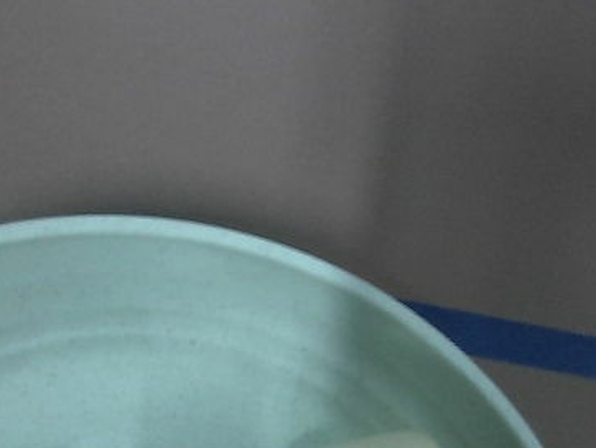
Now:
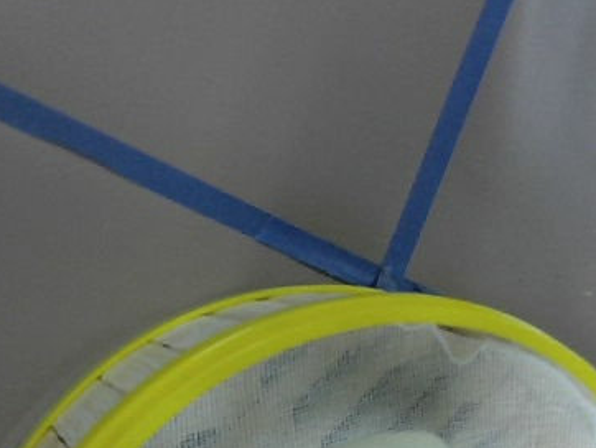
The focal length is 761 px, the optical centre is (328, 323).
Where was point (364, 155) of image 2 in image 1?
out of view
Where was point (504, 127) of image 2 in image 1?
out of view
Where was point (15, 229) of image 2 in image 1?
out of view
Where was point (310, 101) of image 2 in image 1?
out of view
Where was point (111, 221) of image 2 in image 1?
out of view
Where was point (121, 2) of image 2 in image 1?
out of view
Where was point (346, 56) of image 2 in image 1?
out of view
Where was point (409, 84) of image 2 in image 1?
out of view
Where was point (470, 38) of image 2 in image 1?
out of view
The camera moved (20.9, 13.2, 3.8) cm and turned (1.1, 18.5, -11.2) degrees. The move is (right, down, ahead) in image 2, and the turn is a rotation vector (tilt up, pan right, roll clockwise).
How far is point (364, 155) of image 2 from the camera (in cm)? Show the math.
In image 1: out of view, so can't triangulate
Depth by eye ≈ 26.2 cm
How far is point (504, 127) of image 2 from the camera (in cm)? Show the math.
In image 1: out of view, so can't triangulate
Depth by eye ≈ 28.7 cm
